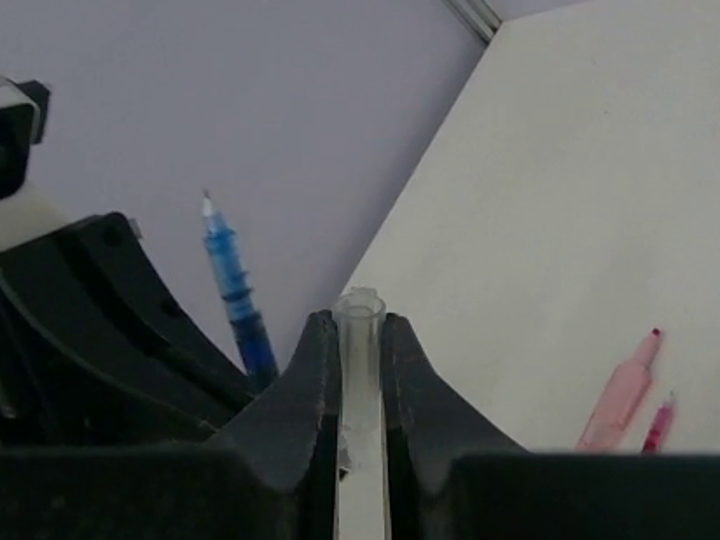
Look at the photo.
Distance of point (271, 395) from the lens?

around 9.9 cm

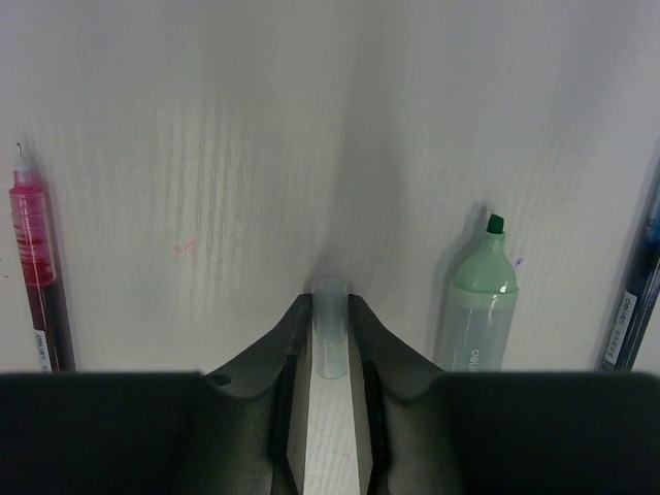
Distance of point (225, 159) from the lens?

around 13.1 cm

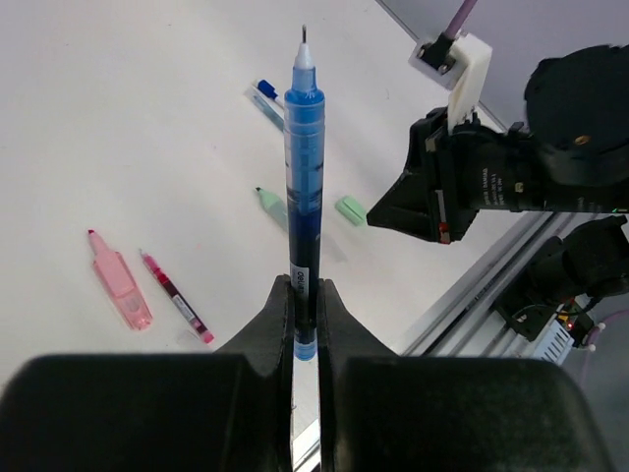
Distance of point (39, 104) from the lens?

around 43.9 cm

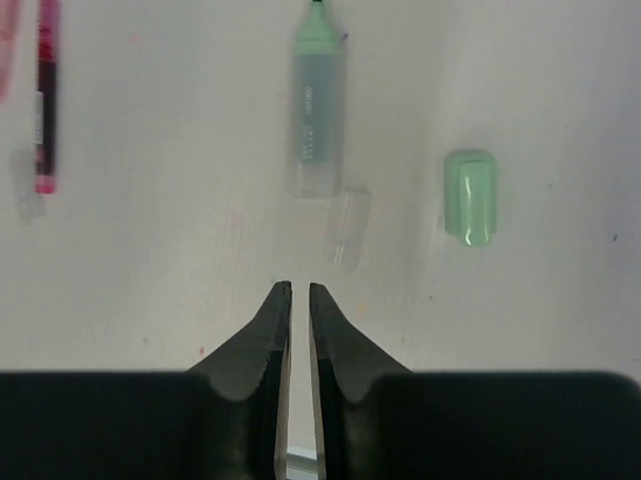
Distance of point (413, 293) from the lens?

around 24.9 cm

